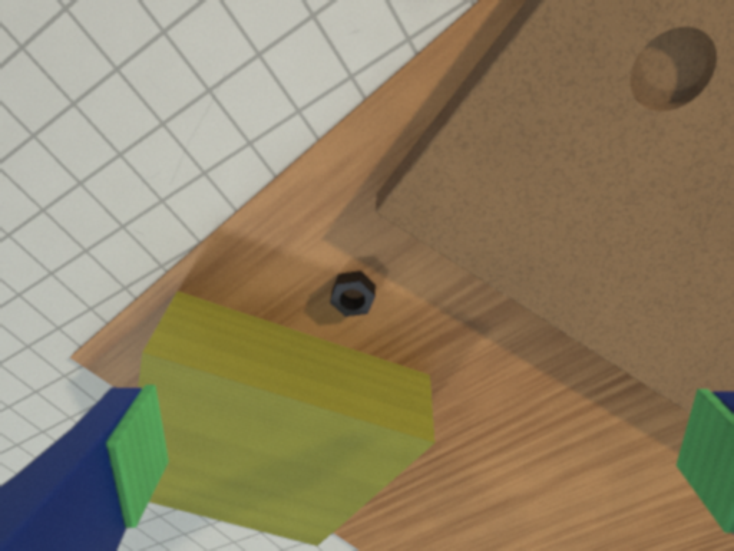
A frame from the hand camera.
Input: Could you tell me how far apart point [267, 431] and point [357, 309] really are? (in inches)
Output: 2.0
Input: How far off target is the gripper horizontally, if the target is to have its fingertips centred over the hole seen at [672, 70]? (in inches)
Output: 3.0
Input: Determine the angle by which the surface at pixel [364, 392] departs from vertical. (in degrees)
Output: 0
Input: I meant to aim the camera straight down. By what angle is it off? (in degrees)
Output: 34
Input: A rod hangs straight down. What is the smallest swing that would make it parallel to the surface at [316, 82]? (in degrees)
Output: 90
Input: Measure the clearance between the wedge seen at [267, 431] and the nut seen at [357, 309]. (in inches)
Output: 0.7
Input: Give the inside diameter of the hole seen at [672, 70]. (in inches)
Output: 0.7
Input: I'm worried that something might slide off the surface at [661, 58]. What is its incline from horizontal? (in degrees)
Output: 0
